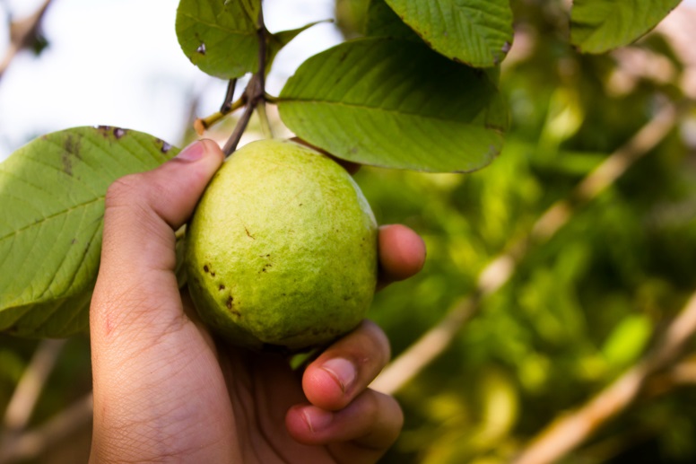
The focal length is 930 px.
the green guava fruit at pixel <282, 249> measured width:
6 centimeters
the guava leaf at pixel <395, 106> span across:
4 centimeters
